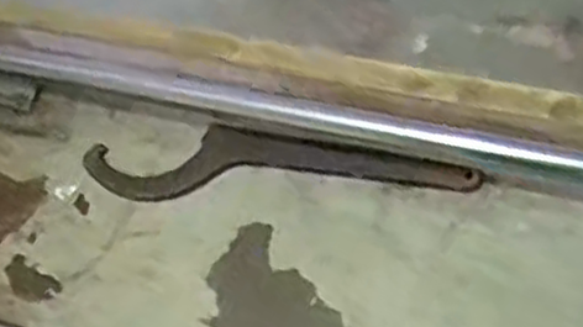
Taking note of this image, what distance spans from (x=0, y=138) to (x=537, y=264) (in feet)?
1.503

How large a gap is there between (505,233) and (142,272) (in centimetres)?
28.8

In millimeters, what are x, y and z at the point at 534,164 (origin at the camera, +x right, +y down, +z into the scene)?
(185, 1, 709)

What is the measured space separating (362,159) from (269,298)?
132 mm

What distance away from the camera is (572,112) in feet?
2.363

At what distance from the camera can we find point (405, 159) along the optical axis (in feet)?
2.407

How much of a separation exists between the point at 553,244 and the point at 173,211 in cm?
30.2

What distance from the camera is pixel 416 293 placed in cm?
69.0

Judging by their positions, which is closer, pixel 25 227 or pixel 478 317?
pixel 478 317

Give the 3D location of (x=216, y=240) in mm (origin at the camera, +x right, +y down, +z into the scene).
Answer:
(-60, 62, 748)

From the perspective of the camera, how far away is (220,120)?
0.770 m

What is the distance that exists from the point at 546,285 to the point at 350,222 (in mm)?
153

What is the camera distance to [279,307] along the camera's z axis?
0.716 meters

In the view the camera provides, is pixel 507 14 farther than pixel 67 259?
Yes

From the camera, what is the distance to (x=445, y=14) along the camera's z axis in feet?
5.145

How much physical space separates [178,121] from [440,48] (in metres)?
0.869

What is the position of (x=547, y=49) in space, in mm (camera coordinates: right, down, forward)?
(414, -184, 1510)

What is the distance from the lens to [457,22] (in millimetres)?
1552

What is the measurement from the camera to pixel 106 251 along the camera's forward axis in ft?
2.494

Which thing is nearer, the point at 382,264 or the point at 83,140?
the point at 382,264

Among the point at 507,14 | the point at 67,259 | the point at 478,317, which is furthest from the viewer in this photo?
the point at 507,14

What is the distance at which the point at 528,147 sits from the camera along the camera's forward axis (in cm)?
71.7

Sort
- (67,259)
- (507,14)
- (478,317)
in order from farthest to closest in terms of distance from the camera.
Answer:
(507,14) > (67,259) > (478,317)
